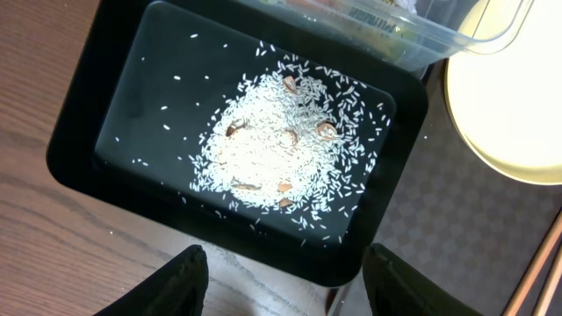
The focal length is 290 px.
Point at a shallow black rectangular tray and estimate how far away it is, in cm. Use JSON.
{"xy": [127, 188], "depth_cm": 26.2}
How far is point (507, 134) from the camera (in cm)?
26.3
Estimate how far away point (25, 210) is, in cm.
26.9
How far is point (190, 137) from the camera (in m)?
0.262
